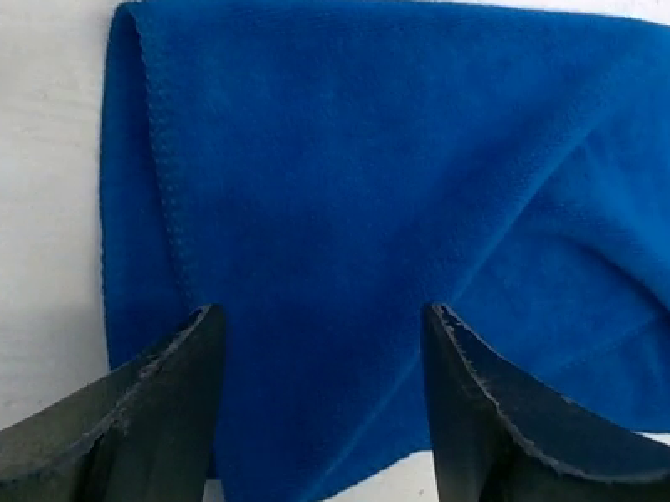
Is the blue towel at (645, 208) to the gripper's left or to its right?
That's right.
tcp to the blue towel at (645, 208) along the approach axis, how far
7.1 centimeters in the pointing direction.
